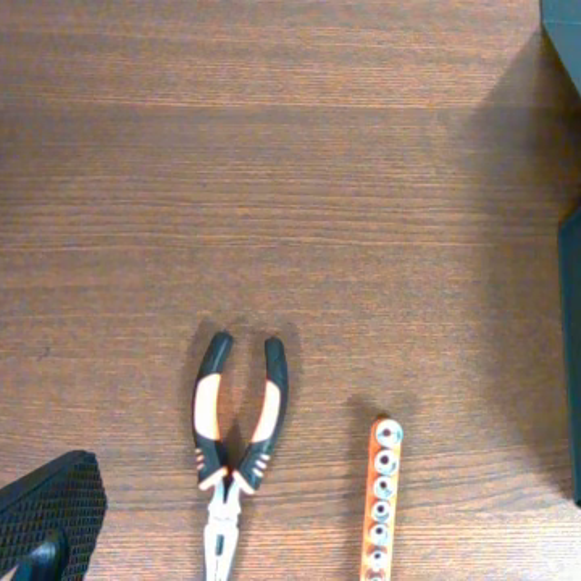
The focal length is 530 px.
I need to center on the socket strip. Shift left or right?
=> right
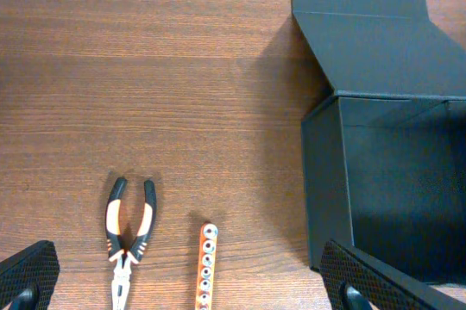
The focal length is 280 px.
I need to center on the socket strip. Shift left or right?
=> right
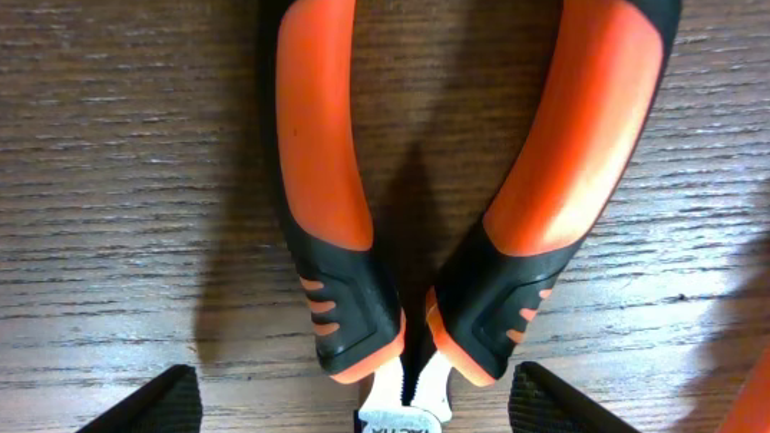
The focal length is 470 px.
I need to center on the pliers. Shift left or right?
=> right
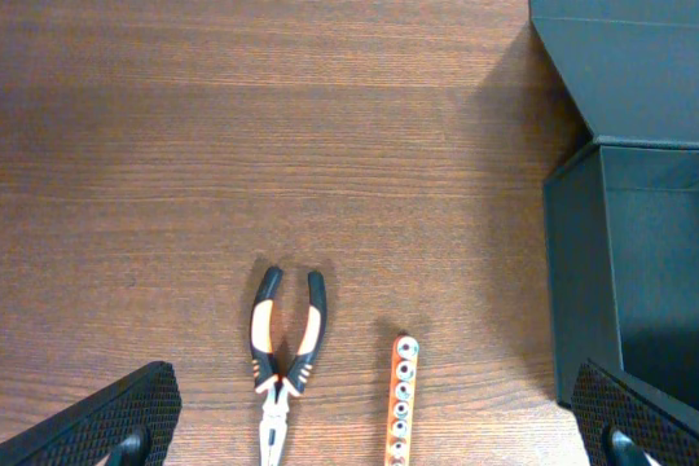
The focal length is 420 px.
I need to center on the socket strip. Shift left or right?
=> right
